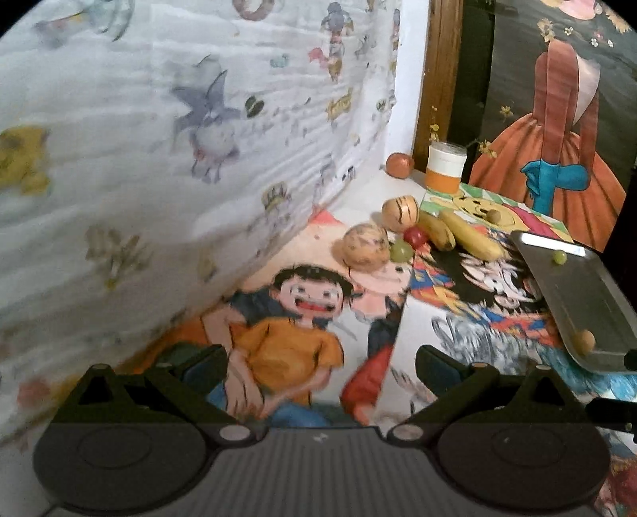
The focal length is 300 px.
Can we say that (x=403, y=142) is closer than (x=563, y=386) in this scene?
No

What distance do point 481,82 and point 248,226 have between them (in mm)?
866

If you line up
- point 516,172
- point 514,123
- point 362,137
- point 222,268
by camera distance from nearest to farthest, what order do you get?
point 222,268 → point 362,137 → point 514,123 → point 516,172

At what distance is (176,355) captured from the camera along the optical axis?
18.3cm

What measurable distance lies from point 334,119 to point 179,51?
0.198 meters

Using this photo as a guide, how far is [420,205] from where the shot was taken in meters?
0.503

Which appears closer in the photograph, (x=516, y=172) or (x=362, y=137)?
(x=362, y=137)

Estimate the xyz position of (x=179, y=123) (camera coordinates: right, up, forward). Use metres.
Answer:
(-0.071, 0.076, 0.122)

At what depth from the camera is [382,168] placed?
66.4cm

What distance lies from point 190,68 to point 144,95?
30mm

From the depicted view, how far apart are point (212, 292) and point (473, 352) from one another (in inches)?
8.32

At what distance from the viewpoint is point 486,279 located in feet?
1.054

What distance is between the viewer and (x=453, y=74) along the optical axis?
51.3cm

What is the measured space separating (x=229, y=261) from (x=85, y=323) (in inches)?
4.27

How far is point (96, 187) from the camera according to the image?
0.313ft

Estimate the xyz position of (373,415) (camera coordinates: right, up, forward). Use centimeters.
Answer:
(3.4, -9.0, 17.3)

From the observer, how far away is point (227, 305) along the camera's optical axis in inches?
9.20

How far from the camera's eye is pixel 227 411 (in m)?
0.162

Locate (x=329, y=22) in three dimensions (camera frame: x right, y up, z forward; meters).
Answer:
(0.007, 0.223, 0.190)

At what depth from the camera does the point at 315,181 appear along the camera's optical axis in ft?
0.948

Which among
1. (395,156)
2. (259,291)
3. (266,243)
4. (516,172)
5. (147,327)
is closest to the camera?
(147,327)

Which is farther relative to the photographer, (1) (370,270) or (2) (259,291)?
(1) (370,270)

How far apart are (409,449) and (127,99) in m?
0.157
